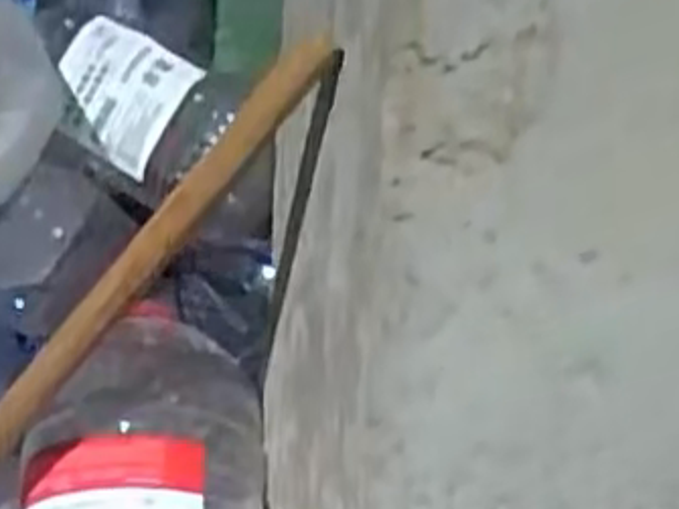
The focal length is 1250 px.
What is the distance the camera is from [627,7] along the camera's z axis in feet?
2.772

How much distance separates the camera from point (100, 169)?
1.186m

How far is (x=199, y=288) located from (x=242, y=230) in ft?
0.247

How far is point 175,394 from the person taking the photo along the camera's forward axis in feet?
3.950

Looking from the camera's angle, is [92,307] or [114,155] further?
[114,155]

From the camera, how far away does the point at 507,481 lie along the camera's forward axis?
0.943 meters

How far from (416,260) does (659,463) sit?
0.935ft

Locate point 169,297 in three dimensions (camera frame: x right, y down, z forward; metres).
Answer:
(-0.181, 0.045, 1.317)

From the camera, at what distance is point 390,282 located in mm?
867

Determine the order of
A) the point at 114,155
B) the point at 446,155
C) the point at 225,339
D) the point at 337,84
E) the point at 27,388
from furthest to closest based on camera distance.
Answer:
the point at 225,339, the point at 114,155, the point at 27,388, the point at 337,84, the point at 446,155

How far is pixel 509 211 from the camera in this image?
2.827ft

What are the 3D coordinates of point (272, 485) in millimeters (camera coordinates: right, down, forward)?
(-62, 213, 1145)

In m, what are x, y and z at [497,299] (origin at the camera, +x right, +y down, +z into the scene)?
(0.109, 0.031, 0.887)

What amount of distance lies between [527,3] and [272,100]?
0.194 metres

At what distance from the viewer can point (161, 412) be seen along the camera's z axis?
1.204 m

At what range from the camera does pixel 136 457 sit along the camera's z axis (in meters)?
1.094

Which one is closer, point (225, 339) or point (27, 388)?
point (27, 388)

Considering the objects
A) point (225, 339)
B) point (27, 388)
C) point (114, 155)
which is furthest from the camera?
point (225, 339)

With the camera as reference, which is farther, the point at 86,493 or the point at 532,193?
the point at 86,493

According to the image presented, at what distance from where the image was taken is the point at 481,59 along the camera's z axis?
0.824 meters

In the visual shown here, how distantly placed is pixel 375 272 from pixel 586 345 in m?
0.170

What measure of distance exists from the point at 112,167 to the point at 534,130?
0.483 metres

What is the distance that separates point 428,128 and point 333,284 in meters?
0.209
